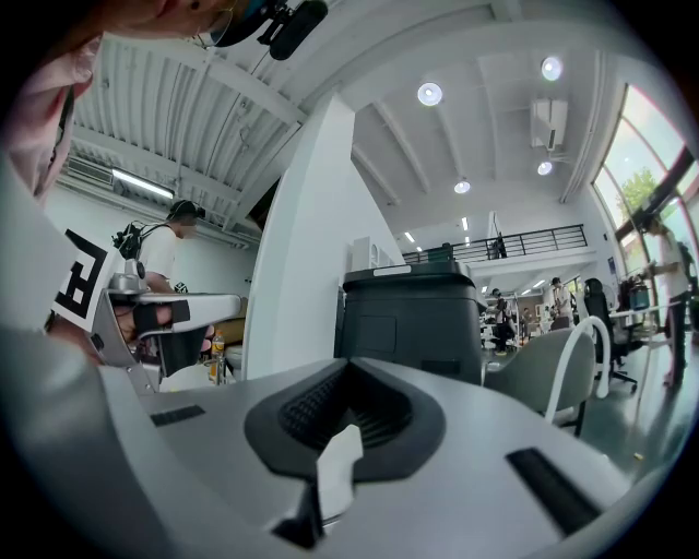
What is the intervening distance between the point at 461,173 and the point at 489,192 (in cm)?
115.5

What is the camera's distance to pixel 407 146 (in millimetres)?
3675

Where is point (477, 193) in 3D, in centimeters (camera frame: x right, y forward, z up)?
(415.5, 419.1, 269.5)

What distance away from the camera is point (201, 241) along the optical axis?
8.886ft

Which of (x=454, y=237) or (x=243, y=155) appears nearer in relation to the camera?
(x=243, y=155)

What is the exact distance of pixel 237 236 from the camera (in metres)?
3.028

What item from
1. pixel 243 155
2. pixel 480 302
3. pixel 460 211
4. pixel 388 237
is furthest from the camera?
pixel 460 211

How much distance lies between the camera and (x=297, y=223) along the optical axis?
1.668ft

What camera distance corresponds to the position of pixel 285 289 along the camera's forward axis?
1.490 ft

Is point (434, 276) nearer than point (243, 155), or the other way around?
point (434, 276)

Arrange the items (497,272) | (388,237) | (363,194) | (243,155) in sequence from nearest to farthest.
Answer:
(243,155)
(363,194)
(388,237)
(497,272)

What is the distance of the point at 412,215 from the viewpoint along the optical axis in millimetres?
5544

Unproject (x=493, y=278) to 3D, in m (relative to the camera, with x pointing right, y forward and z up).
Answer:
(4.524, 4.217, -0.060)

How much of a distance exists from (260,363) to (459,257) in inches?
232.08

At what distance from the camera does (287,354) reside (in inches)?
16.94

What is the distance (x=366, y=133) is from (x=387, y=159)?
1.032 metres

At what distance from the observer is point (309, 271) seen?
0.530 m

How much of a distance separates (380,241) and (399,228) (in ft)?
12.021

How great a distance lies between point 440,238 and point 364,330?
19.167 feet

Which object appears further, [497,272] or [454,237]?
[454,237]

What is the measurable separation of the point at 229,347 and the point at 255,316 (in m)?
1.240

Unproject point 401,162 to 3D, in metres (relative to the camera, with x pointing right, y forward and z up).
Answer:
(1.572, 4.259, 3.470)

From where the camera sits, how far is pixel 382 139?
11.998 feet
